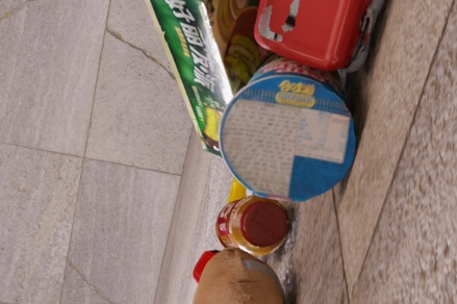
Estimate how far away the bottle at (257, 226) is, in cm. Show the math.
Edges: (215, 226), (290, 226)
Physical size ≈ 7.3 cm
Size in the image = 290 − 215 = 75 px
Focal length ≈ 960 px
Depth = focal length × physical size / size in the image = 960 × 7.3 / 75 = 93.4 cm
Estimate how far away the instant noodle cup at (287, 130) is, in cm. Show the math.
Edges: (283, 58), (283, 200)
Physical size ≈ 10.7 cm
Size in the image = 200 − 58 = 142 px
Depth = focal length × physical size / size in the image = 960 × 10.7 / 142 = 72.3 cm
